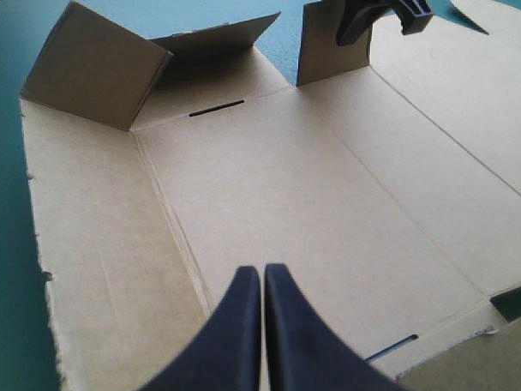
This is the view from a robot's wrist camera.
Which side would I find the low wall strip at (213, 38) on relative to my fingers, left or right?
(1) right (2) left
(2) left
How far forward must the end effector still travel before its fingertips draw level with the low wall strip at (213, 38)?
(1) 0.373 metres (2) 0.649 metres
(1) 0.373 metres
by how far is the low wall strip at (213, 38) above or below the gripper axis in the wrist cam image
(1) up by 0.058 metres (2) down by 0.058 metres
(1) up by 0.058 metres
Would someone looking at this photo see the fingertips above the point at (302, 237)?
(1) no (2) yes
(1) no
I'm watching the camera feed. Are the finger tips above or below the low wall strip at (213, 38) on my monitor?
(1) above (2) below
(2) below
